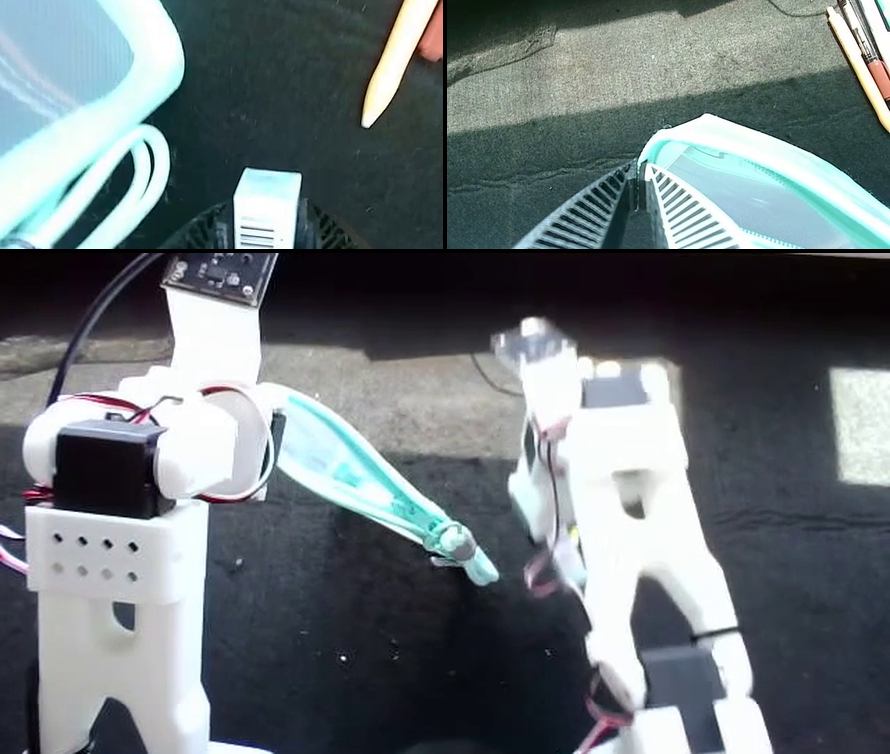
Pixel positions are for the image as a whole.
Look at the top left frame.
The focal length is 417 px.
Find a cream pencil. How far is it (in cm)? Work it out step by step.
Pixel: (409, 25)
Opposite edges: (395, 20), (422, 33)
Apparent size = √((422 - 395)² + (33 - 20)²) = 30 px
True size ≈ 1.2 cm
Depth = focal length × true size / apparent size = 417 × 1.2 / 30 = 16.7 cm
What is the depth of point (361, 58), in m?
0.18
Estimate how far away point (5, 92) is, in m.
0.19
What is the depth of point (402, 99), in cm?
18.4
